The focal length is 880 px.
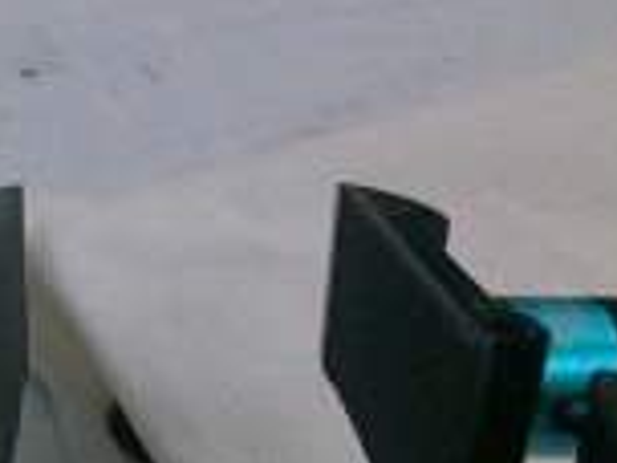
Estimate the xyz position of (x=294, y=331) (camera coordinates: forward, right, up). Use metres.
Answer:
(0.186, -0.004, -0.021)

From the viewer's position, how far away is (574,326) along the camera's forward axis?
90mm

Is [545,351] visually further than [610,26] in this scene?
No

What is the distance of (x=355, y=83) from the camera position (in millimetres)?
259

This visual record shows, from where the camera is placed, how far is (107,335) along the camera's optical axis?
0.522 ft

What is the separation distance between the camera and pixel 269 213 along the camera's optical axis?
0.205 metres

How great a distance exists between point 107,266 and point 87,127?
0.125 feet

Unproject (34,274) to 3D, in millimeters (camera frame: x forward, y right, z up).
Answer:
(157, -51, -8)

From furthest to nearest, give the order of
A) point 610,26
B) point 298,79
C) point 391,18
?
point 610,26, point 391,18, point 298,79

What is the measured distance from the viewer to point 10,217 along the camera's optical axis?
4.00 inches

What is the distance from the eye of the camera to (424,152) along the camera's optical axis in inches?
10.04

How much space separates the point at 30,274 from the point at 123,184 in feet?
0.118

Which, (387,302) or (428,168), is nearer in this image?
(387,302)

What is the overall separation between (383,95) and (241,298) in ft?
0.331

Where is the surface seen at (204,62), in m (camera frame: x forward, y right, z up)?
(0.229, -0.027, 0.044)

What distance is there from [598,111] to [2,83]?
0.215m

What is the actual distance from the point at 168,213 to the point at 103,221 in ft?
0.054

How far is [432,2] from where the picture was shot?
0.319 m

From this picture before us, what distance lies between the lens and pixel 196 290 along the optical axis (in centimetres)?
17.8

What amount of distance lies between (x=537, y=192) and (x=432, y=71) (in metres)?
0.049

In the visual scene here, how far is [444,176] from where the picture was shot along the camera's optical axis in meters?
0.253

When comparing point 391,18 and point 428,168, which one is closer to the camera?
point 428,168

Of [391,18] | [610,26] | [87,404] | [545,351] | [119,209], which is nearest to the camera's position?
[545,351]
